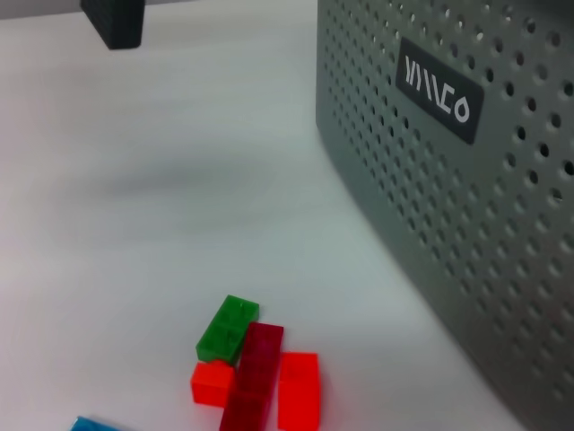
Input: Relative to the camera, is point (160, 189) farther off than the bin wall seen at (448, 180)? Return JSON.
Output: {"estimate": true}
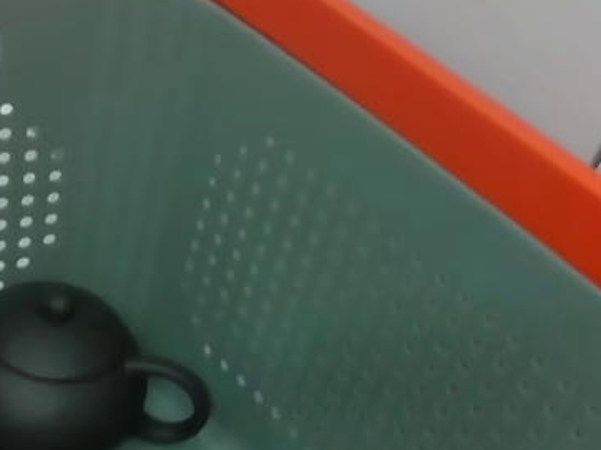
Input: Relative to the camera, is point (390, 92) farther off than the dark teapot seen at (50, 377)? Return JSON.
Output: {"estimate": false}
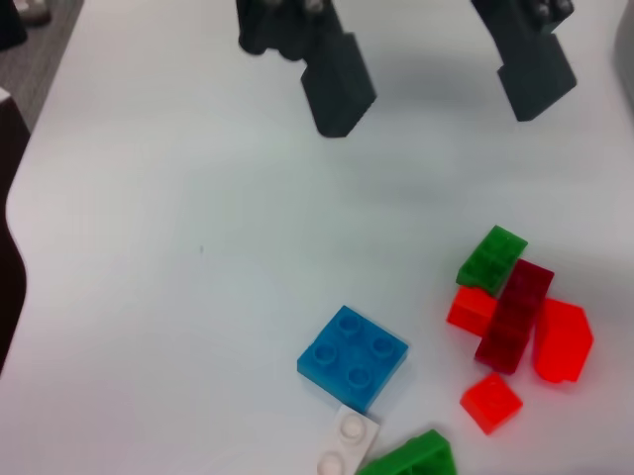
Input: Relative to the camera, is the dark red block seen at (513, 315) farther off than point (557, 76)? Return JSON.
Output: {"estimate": true}
